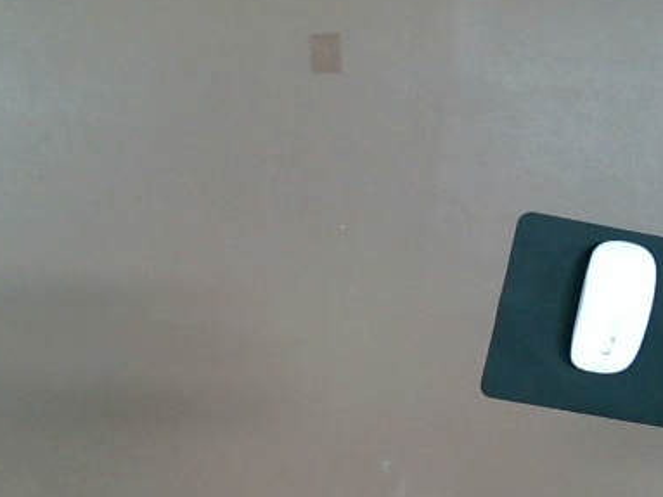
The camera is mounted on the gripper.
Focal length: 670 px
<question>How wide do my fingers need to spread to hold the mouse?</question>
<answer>0.060 m.</answer>
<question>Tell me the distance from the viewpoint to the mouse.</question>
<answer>0.553 m.</answer>
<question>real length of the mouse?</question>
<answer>0.111 m.</answer>
